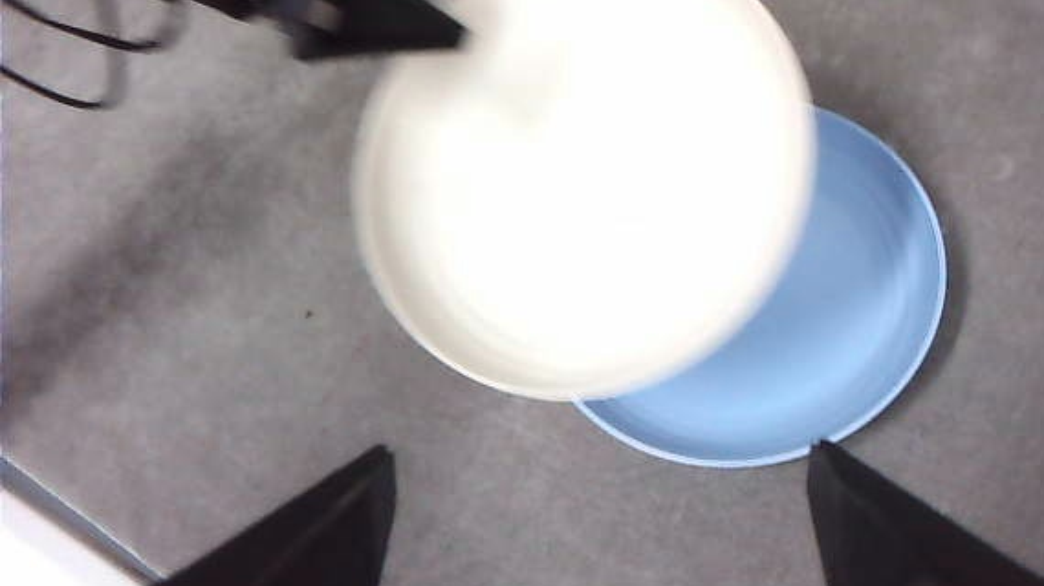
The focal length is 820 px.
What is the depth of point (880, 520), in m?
0.10
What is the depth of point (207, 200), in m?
0.54
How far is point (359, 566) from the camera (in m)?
0.11
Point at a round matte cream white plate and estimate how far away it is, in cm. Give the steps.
Position in the image: (583, 182)
Opposite edges: (449, 53), (754, 310)
Apparent span = sqrt((754 - 449)**2 + (310 - 53)**2) = 399 px
Physical span ~ 17.8 cm
Depth = focal length * physical span / apparent span = 820 * 17.8 / 399 = 36.6 cm
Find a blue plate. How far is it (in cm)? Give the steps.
Position in the image: (839, 337)
Opposite edges: (684, 462), (916, 181)
Apparent span = sqrt((916 - 684)**2 + (462 - 181)**2) = 364 px
Physical span ~ 17.4 cm
Depth = focal length * physical span / apparent span = 820 * 17.4 / 364 = 39.2 cm
